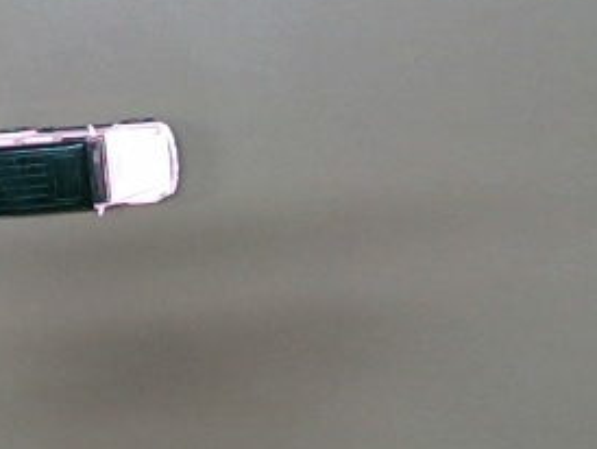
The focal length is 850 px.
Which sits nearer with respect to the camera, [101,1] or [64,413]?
[101,1]

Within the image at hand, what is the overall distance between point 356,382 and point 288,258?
0.324 feet

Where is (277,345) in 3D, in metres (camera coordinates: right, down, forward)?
(-0.015, 0.081, 0.578)

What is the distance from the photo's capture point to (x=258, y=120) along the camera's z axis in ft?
1.78

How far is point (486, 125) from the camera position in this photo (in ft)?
1.83

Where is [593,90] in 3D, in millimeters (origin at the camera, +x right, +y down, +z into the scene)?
(187, -87, 561)

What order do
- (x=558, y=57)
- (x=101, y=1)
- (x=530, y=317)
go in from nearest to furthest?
(x=101, y=1)
(x=558, y=57)
(x=530, y=317)

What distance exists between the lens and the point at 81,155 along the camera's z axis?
19.46 inches

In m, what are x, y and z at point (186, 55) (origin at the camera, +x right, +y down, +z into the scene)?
(-0.072, -0.107, 0.527)

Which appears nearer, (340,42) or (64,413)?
(340,42)

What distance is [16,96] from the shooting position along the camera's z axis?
52.1 centimetres

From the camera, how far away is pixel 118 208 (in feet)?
1.79

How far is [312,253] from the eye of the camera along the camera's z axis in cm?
56.6

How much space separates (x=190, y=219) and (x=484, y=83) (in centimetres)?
20.8

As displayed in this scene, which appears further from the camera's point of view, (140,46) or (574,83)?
(574,83)

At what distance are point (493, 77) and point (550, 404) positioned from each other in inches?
8.96

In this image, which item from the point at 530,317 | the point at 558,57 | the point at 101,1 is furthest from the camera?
the point at 530,317

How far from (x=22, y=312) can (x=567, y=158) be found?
0.37 m

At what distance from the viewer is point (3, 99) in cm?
52.1

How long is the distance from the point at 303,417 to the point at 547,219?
21.0 cm

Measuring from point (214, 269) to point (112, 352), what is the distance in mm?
90

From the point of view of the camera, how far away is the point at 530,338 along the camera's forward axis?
0.59 metres

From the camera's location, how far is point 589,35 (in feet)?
1.81
